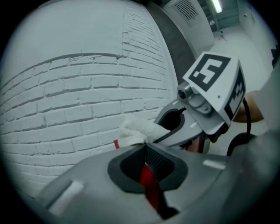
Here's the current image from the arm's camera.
estimated 3D distance, the point at x=154, y=142 to the point at x=86, y=98 (inches): 11
lens-to-point at x=82, y=94 distance (inches): 8
the point at x=184, y=101 vs the point at x=86, y=113 farther: point at x=86, y=113
distance from camera to the point at x=86, y=98 (inches): 9
